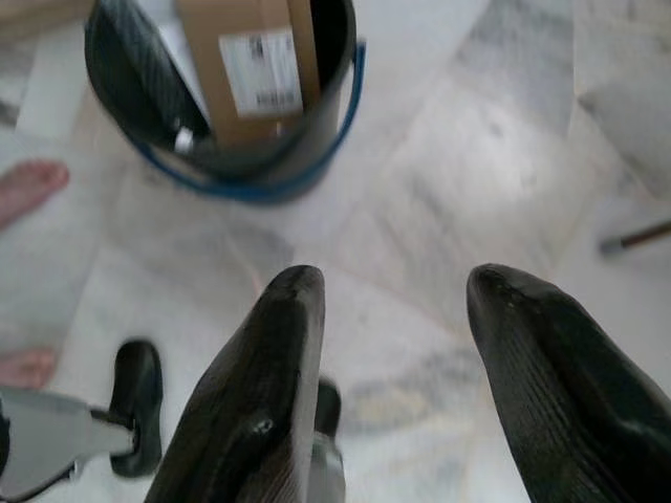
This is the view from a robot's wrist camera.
Question: please estimate depth for the cardboard box near (253,69)
Report lengths in cm. Reply in plain English.
Answer: The estimated depth of the cardboard box near (253,69) from the camera is 49.6 centimeters.

Question: How far off is the surface at (633,244) from whoever took this picture, in cm? Reply in plain English.
Answer: Looking through the camera, the surface at (633,244) is about 63.5 centimeters away.

Question: Tell me the distance from the viewpoint to the surface at (537,245). Report lengths in cm. Reply in plain English.
Answer: The surface at (537,245) has a depth from the camera of 64.7 centimeters.

Question: Please compute the straight-line distance between the cardboard box near (253,69) and the surface at (521,319). Report lengths in cm. Reply in plain English.
Answer: The real-world distance between the cardboard box near (253,69) and the surface at (521,319) is approximately 49.5 centimeters.

Question: Report the depth value at the surface at (585,122). Report lengths in cm. Reply in plain English.
Answer: From where the picture was taken, the surface at (585,122) is about 67.0 centimeters away.

Question: Looking at this photo, would you say the surface at (521,319) is nearer to the camera than the surface at (630,69)? Yes or no?
Answer: Yes.

Question: How far would I have to move to get from the surface at (630,69) to the surface at (633,244) in a straight line, in cm? Reply in plain English.
Answer: The distance separating the surface at (630,69) and the surface at (633,244) is roughly 28.4 centimeters.

Question: Along the viewing direction, how far away is the surface at (608,216), in cm? Reply in plain English.
Answer: The depth of the surface at (608,216) is 64.8 centimeters.

